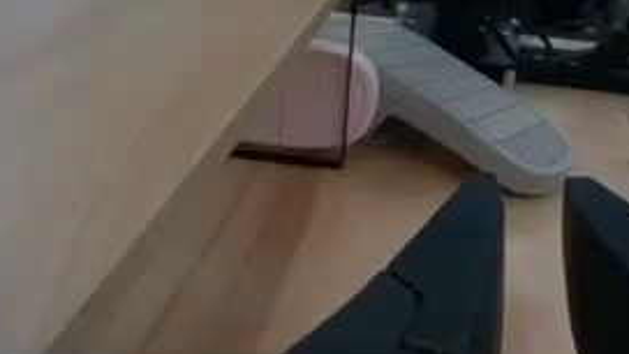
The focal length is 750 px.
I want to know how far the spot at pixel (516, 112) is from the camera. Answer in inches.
22.0 in.
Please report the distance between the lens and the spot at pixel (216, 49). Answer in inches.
Looks like 12.0 in.
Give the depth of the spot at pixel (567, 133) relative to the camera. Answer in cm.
The camera is 64.4 cm from the spot at pixel (567, 133).
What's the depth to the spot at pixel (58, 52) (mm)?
Close to 289 mm.
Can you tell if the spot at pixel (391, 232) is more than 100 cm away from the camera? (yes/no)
No.
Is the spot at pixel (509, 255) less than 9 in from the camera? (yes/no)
No.
